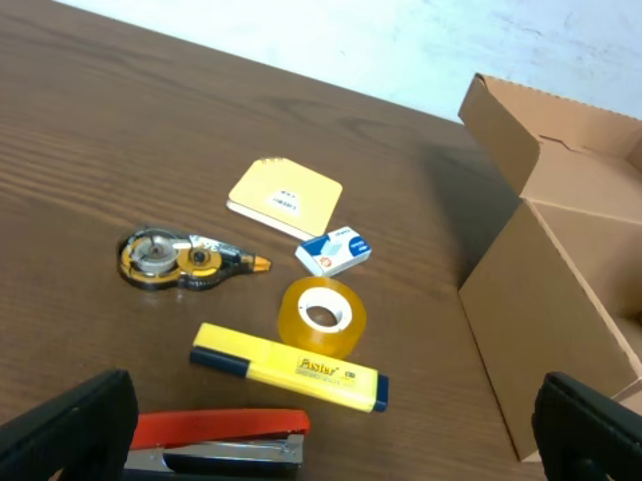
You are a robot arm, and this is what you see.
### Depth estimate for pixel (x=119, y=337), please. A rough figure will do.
Pixel (x=119, y=337) sits about 25 centimeters away.

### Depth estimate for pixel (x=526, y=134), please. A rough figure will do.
Pixel (x=526, y=134) sits about 30 centimeters away.

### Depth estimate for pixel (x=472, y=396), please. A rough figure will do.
Pixel (x=472, y=396) sits about 28 centimeters away.

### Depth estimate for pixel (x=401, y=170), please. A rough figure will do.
Pixel (x=401, y=170) sits about 47 centimeters away.

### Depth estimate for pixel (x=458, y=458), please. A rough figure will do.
Pixel (x=458, y=458) sits about 25 centimeters away.

